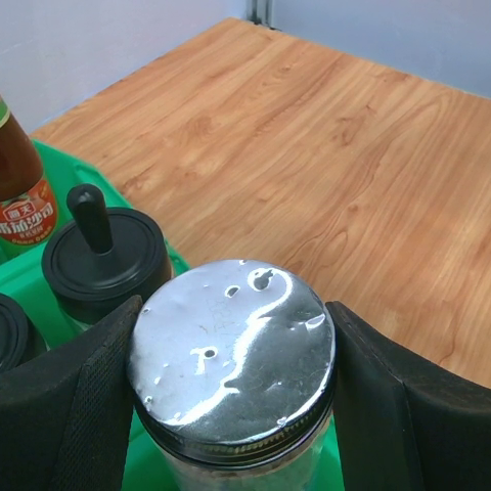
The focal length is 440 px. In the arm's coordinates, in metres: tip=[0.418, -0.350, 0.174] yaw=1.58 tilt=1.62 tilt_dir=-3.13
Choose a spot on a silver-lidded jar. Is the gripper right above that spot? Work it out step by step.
Silver-lidded jar: at (231, 365)
Where the gripper would land: (254, 457)
Gap right in the image ≈ -0.001 m
Gap up in the image ≈ -0.039 m (measured in the arm's xy plane; from this camera angle, the point appears above the landing spot)
Image right, in the arm's axes = (cos(yaw), sin(yaw)) = (cos(1.58), sin(1.58)) = (-0.009, 1.000)
Image up, in the arm's axes = (-sin(yaw), cos(yaw)) = (-1.000, -0.009)
Move = gap right * image right + gap up * image up = -0.001 * (-0.009, 1.000) + (-0.039) * (-1.000, -0.009) = (0.039, -0.001) m
Goal = tip + move = (0.418, -0.350) + (0.039, -0.001) = (0.457, -0.351) m
Distance to move = sqrt(0.039^2 + (-0.001)^2) = 0.039 m
Lined up (within 0.02 m)? 0.039 >= 0.02, so no
